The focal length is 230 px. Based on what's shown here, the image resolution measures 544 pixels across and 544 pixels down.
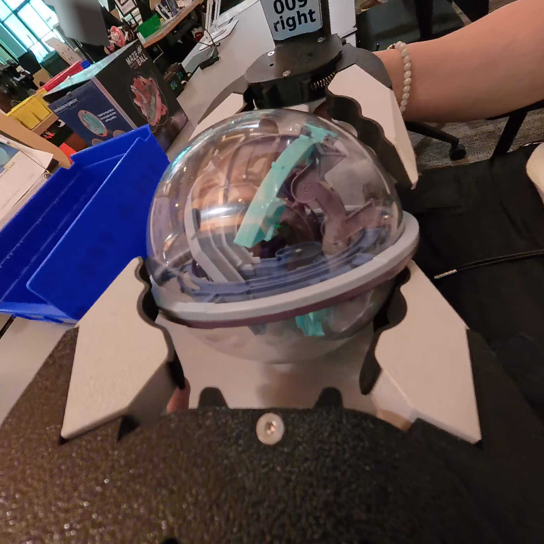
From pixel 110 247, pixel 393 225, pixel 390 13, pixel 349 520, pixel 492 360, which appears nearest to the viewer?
pixel 349 520

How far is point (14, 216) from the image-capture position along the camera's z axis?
1.170 feet

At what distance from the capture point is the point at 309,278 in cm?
9.1

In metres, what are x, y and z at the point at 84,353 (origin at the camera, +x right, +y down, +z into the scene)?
(-0.058, 0.025, 0.070)

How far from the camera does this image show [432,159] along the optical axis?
1189mm

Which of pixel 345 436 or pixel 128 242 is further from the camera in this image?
pixel 128 242

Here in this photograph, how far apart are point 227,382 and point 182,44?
4267 millimetres

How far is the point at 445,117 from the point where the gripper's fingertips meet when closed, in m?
0.27

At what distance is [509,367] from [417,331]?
187 millimetres

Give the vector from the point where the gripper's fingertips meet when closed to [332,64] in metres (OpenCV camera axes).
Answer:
(0.042, -0.130, 0.007)

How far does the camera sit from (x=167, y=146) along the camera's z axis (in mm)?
547

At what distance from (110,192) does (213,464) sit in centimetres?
34.6

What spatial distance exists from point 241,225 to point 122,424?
74 millimetres

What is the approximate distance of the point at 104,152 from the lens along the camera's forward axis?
16.06 inches

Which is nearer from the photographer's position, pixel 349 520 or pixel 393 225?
pixel 349 520

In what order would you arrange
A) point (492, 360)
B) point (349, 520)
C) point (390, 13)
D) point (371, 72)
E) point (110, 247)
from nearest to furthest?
1. point (349, 520)
2. point (492, 360)
3. point (371, 72)
4. point (110, 247)
5. point (390, 13)

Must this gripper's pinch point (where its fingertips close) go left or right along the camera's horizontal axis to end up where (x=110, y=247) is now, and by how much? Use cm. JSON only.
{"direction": "left", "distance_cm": 21.0}

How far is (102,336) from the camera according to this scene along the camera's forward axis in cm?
7.6

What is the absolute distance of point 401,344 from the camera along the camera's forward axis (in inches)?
2.91

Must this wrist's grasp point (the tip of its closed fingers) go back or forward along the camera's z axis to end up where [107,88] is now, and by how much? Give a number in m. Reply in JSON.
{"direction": "forward", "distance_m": 0.275}

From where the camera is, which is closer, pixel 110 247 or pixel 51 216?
pixel 110 247

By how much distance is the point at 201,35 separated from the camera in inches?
126.66

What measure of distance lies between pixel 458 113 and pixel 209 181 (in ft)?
0.98

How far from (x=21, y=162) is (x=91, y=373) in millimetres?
545

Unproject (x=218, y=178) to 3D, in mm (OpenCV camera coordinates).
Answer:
(-25, -43, 105)

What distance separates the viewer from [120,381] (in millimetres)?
63

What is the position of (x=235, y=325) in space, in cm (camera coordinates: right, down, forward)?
(-1.4, 2.1, 9.1)
